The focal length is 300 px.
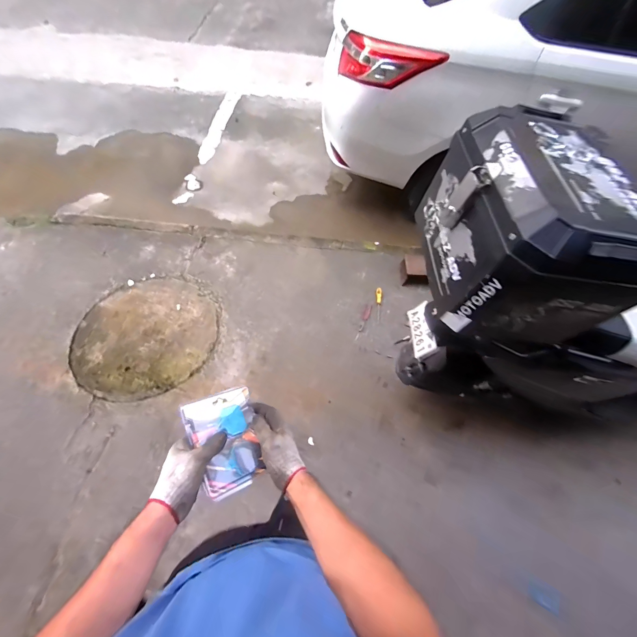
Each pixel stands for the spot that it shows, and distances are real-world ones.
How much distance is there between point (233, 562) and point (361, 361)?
1.34 meters

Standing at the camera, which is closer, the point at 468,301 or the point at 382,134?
the point at 468,301

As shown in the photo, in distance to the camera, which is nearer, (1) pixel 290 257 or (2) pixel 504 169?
(2) pixel 504 169

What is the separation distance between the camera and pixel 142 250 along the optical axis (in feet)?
6.78

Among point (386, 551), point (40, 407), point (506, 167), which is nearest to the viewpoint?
point (506, 167)

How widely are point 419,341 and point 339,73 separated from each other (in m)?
1.97

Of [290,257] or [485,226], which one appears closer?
[485,226]

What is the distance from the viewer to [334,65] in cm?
205.3

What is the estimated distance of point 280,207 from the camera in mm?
2620

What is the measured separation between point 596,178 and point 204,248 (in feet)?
6.69

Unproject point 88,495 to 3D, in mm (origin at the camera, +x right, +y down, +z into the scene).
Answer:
(-1005, 772, 1300)

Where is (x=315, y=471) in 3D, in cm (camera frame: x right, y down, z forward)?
(-1.3, 73.1, 142.1)

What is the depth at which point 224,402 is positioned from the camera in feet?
1.81

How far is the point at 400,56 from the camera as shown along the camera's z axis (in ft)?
5.57

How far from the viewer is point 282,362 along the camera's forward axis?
1.64m

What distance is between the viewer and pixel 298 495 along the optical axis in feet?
1.48

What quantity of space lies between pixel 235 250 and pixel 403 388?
1.41 metres

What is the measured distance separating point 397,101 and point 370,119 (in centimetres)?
19.0

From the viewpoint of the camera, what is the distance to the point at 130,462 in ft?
4.53

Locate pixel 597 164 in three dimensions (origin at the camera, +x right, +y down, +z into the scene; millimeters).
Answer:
(514, -284, 548)

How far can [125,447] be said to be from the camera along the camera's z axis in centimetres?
140.5

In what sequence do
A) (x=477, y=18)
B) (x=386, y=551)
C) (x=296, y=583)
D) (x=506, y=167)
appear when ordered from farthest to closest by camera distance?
1. (x=477, y=18)
2. (x=386, y=551)
3. (x=506, y=167)
4. (x=296, y=583)

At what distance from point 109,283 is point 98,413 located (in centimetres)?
84.0
